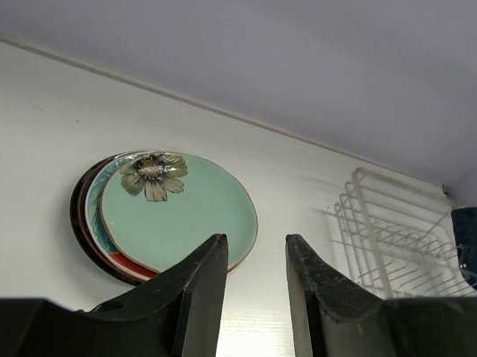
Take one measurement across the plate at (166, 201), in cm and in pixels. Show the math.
Real span ≈ 19.5 cm
Edge pixels: (101, 214), (254, 208)
Span in pixels = √((254 - 101)² + (214 - 208)²) = 153 px
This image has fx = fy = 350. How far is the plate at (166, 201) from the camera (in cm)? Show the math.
Depth = focal length × real span / span in pixels = 350 × 19.5 / 153 = 44.6 cm
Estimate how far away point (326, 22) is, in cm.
64.2
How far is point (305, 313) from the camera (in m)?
0.080
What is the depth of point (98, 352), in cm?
4.7
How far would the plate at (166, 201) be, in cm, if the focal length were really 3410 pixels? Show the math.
Depth = focal length × real span / span in pixels = 3410 × 19.5 / 153 = 434.6 cm
